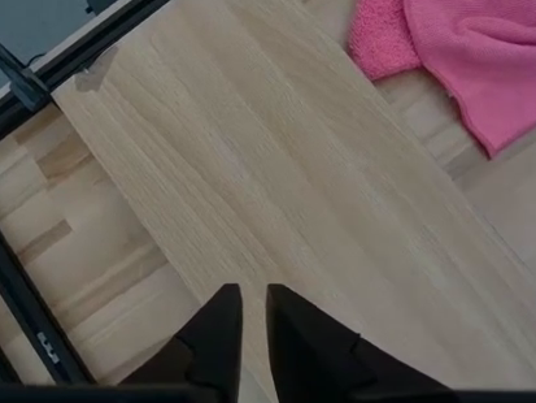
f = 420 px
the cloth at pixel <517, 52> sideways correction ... right by 21.9 cm
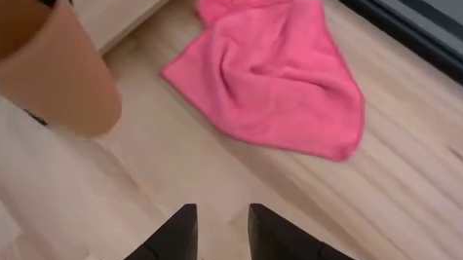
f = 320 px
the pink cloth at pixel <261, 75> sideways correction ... right by 6.9 cm
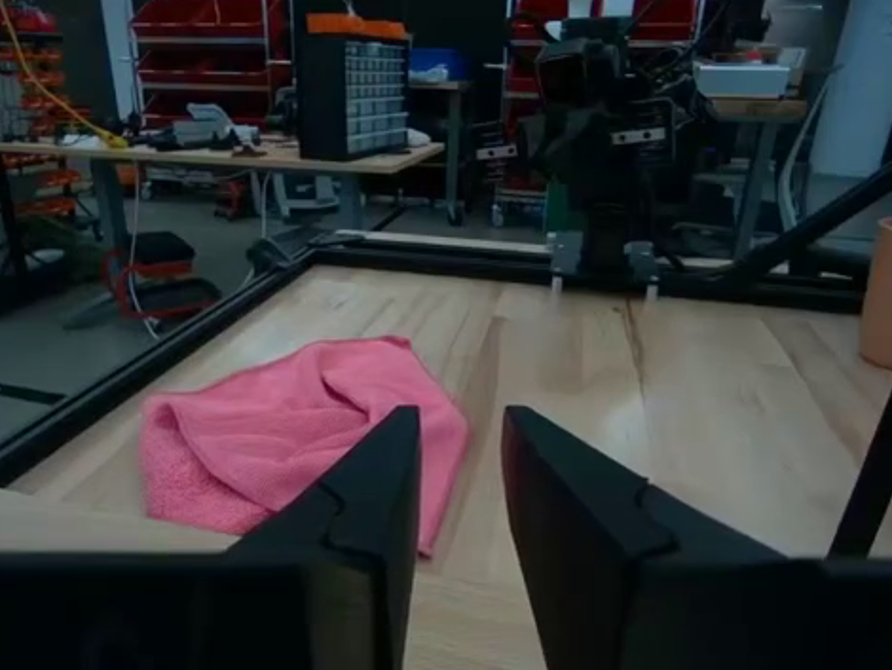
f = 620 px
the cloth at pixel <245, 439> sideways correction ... left by 12.1 cm
